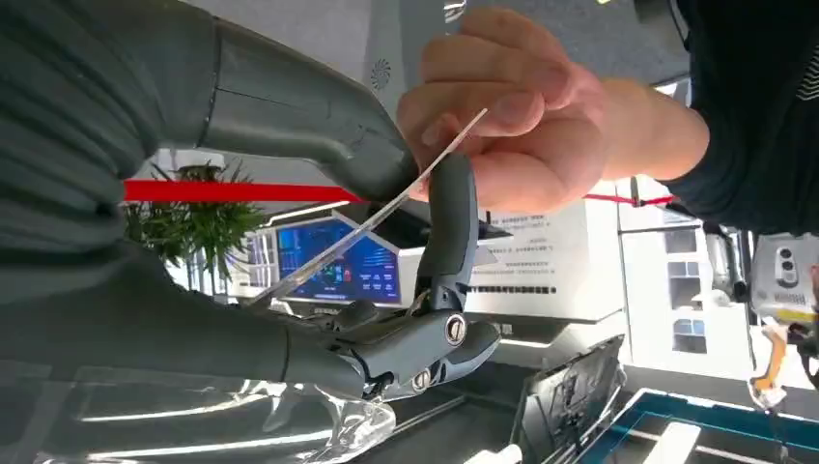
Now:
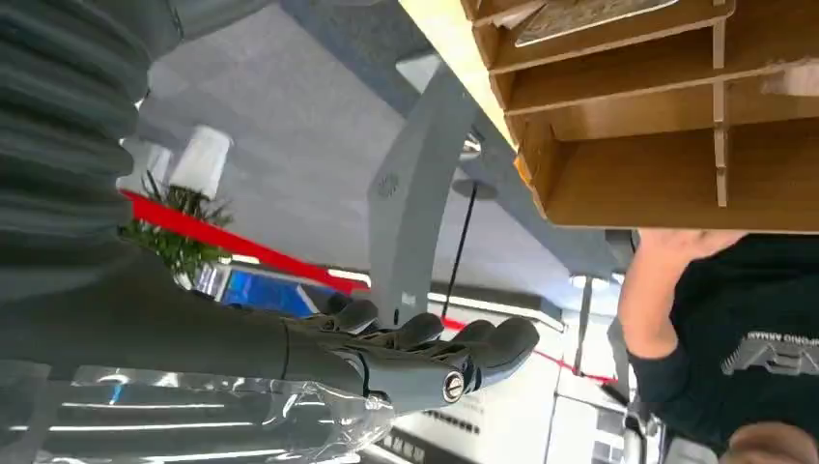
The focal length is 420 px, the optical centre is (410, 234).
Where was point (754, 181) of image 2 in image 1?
out of view
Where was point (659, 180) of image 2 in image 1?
out of view
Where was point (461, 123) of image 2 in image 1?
out of view
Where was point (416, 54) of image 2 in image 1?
out of view
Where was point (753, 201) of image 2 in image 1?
out of view
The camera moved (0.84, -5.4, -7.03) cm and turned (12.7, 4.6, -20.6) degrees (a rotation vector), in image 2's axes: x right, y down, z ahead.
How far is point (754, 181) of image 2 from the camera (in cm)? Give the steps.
Same point in image 1: out of view, so can't triangulate
Depth by eye ≈ 20.9 cm
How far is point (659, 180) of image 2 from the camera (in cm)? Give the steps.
Same point in image 1: out of view, so can't triangulate
Depth by eye ≈ 23.9 cm
